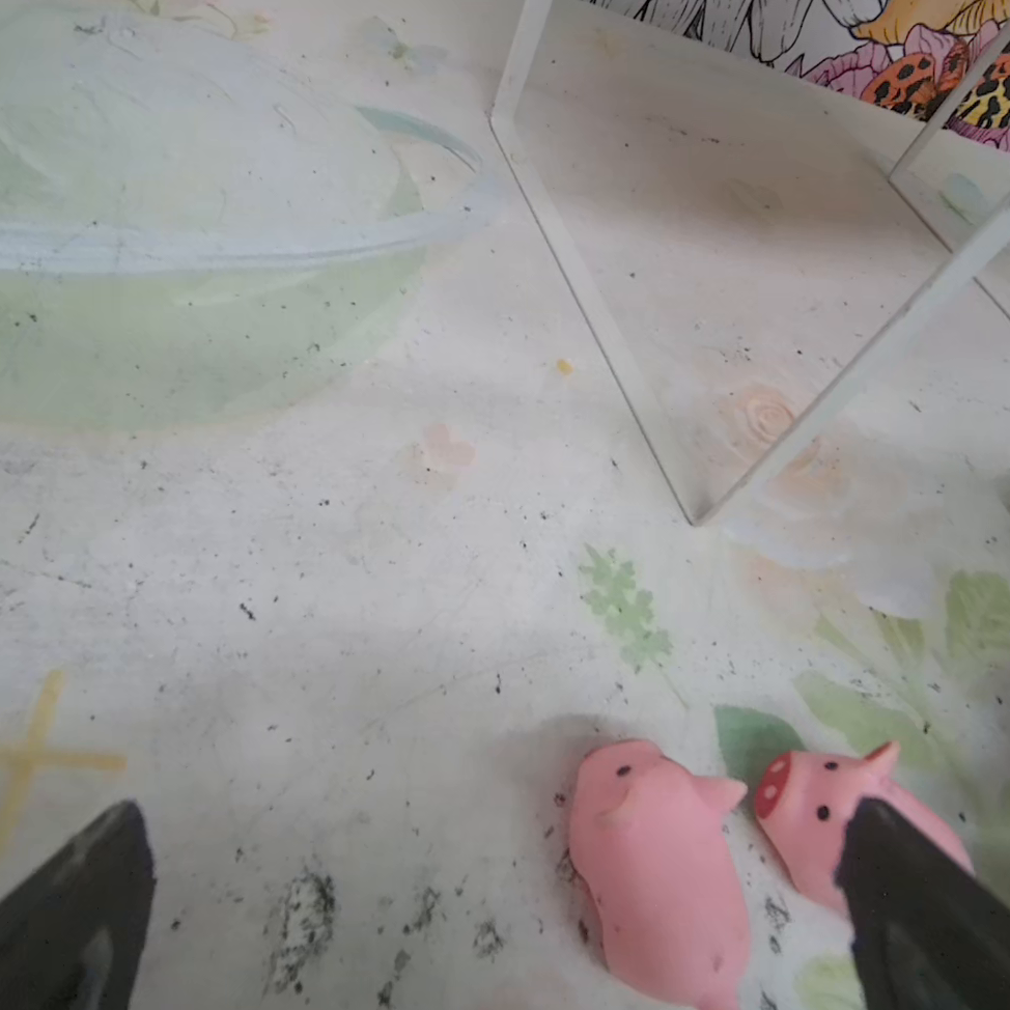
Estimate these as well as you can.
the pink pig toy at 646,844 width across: 3.0 centimetres
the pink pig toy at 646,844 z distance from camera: 13.7 centimetres
